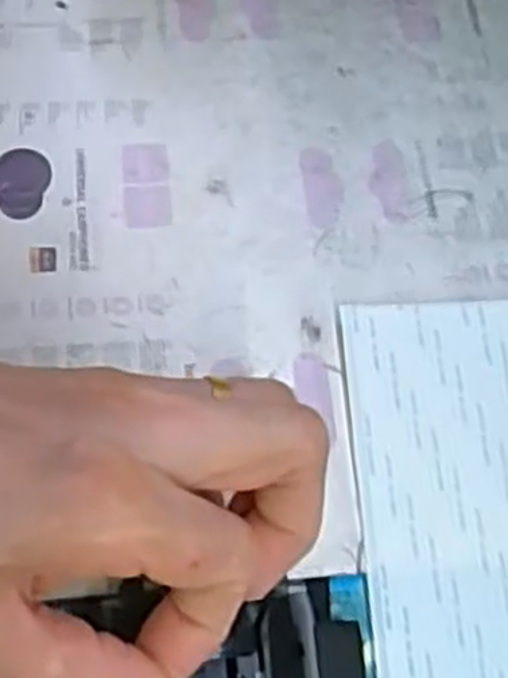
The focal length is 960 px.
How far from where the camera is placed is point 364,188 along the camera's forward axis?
1.301 ft

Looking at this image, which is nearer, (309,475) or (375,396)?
(309,475)

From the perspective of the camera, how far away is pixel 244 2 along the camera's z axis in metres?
0.42

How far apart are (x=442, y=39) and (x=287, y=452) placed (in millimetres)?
241

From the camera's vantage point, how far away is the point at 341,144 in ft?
1.31

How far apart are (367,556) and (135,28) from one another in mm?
233

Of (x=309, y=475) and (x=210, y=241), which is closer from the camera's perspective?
(x=309, y=475)

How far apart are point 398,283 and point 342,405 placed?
0.05m

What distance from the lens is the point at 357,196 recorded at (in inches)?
15.55

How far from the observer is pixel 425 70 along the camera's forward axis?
0.42 metres

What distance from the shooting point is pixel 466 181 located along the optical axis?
15.85 inches

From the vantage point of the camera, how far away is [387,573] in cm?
34.9

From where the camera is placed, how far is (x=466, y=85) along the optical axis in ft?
1.37

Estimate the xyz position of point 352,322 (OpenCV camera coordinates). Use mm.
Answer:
(37, -7, 372)

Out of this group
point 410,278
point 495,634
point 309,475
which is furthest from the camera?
point 410,278

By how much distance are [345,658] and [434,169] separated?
0.19 metres

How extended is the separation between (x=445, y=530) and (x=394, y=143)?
155 millimetres

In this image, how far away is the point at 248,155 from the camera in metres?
0.40

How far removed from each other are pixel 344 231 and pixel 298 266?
2.4 cm

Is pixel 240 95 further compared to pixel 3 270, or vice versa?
pixel 240 95

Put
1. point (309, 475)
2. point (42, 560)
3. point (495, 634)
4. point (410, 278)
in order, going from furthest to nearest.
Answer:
point (410, 278)
point (495, 634)
point (309, 475)
point (42, 560)

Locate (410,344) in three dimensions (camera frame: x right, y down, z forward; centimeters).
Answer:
(5.8, 0.1, 37.2)

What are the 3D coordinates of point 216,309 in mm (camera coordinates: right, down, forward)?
(-15, -12, 373)
